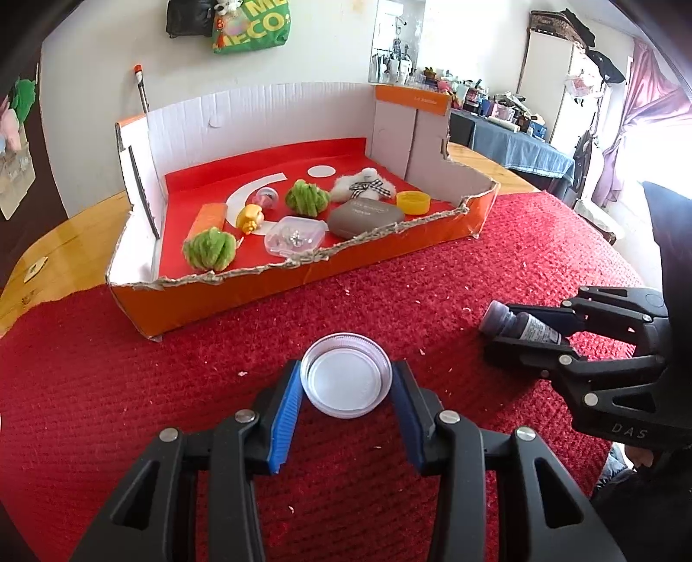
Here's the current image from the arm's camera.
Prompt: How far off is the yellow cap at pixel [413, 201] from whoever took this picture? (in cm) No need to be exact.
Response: Roughly 22 cm.

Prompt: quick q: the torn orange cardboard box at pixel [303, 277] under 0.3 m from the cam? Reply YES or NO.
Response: YES

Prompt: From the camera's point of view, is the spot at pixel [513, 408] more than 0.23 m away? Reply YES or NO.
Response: NO

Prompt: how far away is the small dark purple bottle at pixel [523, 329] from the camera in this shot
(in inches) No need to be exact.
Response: 5 in, roughly.

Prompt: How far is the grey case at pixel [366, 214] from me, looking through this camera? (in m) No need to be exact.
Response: Maybe 0.17 m.

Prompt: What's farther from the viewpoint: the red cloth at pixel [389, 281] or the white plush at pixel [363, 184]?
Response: The white plush sits farther back.

